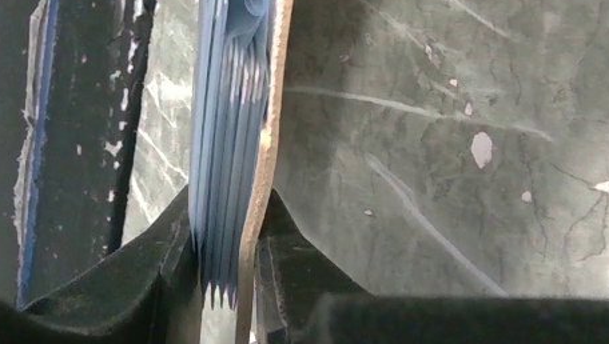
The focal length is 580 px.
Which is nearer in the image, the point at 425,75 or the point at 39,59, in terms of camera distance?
the point at 425,75

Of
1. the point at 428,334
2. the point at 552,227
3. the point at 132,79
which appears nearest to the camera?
the point at 428,334

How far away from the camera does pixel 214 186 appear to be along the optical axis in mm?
117

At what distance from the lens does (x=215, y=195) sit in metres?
0.117

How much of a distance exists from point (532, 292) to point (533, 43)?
6.0 centimetres

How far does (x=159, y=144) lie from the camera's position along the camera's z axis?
0.223m

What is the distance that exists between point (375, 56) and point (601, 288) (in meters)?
0.079

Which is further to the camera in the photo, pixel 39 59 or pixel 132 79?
pixel 39 59

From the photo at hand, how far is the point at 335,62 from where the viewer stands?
0.564 ft

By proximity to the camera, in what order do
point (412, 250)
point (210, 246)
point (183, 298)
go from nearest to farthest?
point (183, 298), point (210, 246), point (412, 250)

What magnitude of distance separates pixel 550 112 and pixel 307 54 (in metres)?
0.072

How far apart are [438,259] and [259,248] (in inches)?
2.71

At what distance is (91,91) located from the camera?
0.246 meters

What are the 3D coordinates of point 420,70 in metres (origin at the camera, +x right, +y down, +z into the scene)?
(0.031, -0.028, 0.157)

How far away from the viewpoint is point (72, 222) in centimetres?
26.5

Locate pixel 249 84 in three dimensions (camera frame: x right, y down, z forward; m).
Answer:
(-0.011, -0.017, 0.108)

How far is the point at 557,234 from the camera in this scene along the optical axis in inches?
5.62

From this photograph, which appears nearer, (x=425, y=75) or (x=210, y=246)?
(x=210, y=246)

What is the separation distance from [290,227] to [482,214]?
0.061m

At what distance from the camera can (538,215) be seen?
14.4cm

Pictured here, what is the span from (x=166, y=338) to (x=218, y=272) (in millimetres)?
44

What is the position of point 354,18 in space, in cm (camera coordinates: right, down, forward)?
(1.4, -4.5, 16.7)

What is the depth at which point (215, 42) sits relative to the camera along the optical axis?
0.357ft
